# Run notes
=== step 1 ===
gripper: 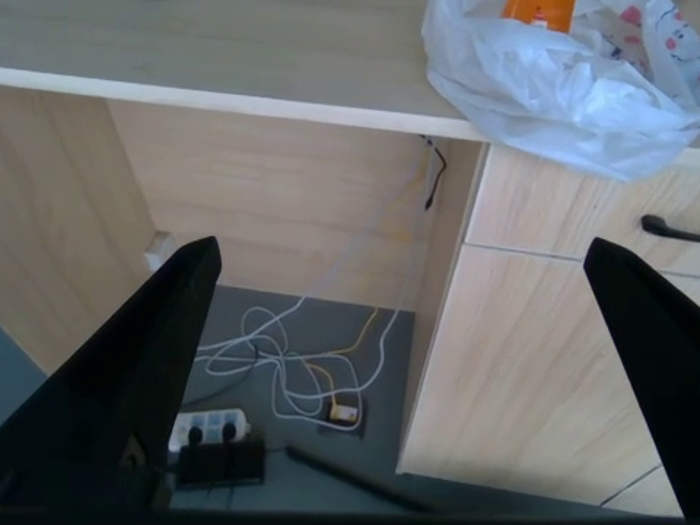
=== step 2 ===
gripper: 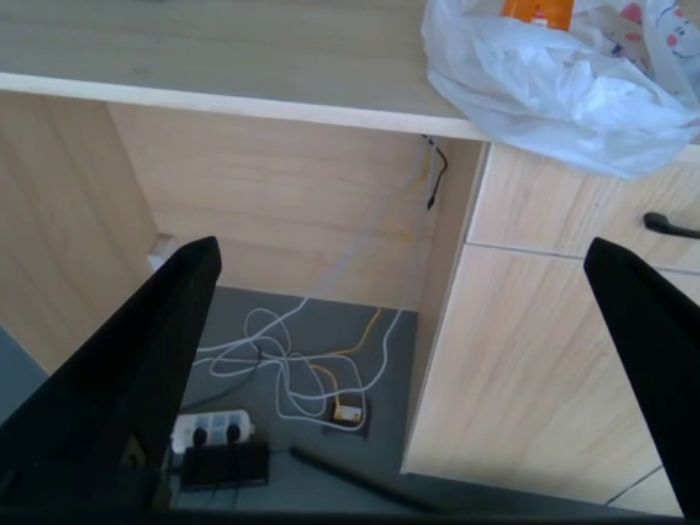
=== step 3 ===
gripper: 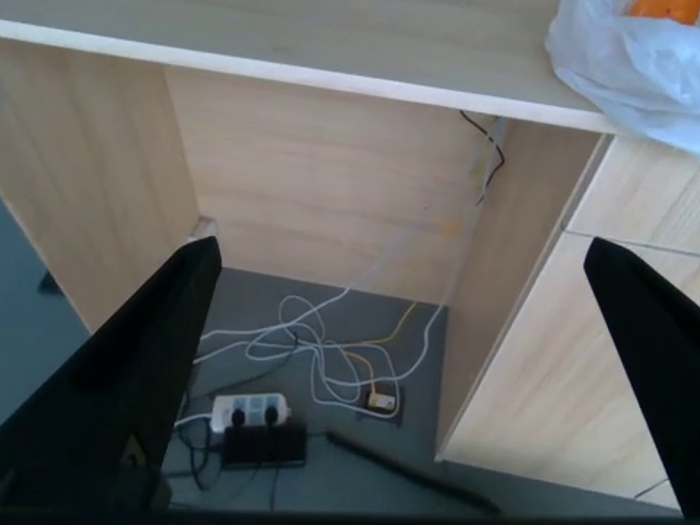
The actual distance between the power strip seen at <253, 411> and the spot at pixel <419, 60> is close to 92.0 centimetres.
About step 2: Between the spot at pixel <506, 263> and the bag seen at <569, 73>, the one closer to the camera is the bag seen at <569, 73>.
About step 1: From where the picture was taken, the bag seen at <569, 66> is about 31.8 centimetres away.
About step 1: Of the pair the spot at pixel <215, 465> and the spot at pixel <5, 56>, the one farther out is the spot at pixel <215, 465>.
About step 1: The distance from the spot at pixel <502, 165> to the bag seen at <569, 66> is 12.3 centimetres.
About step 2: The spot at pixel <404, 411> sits 118.1 centimetres from the camera.
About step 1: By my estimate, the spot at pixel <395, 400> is 119.8 centimetres from the camera.
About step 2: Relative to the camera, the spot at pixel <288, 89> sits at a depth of 43.4 centimetres.
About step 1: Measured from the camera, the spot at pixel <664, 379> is 9.4 centimetres away.
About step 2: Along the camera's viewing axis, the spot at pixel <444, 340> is 64.6 centimetres out.
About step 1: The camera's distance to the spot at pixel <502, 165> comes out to 43.2 centimetres.
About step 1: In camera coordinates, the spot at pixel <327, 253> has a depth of 122.7 centimetres.
